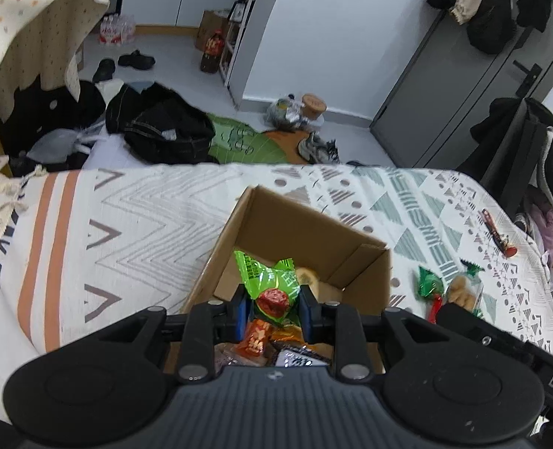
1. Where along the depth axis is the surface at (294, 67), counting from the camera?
approximately 1.181 metres
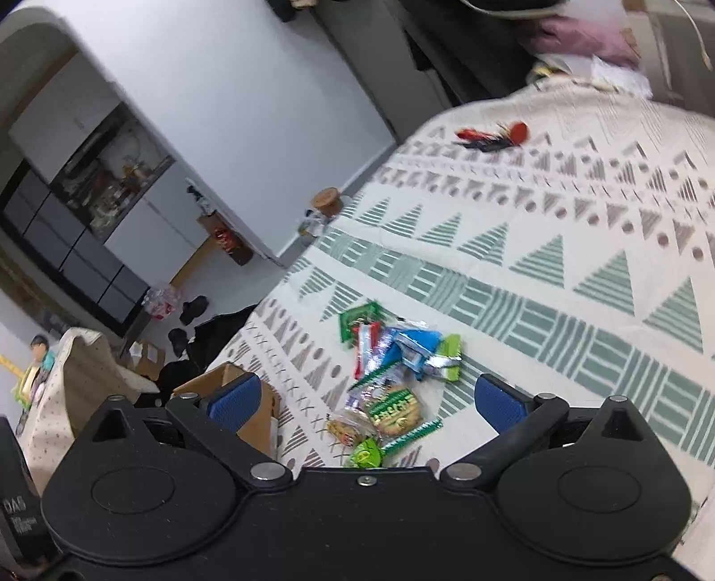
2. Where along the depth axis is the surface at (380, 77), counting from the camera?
approximately 1.343 metres
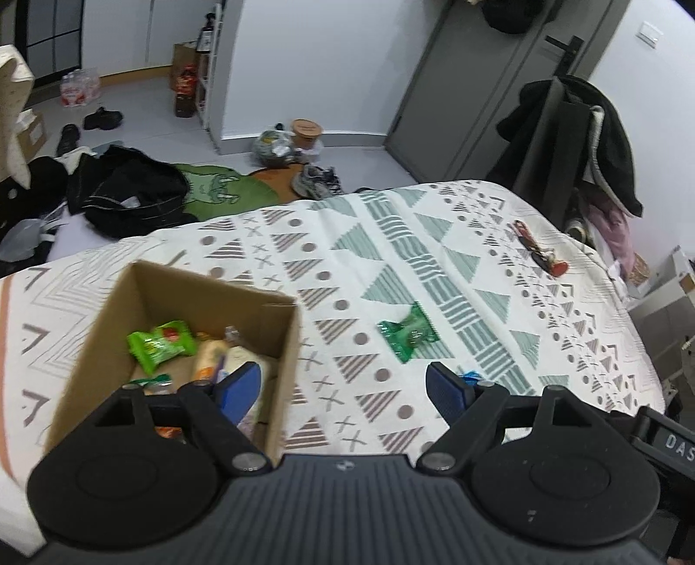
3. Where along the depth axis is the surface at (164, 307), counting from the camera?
approximately 0.260 metres
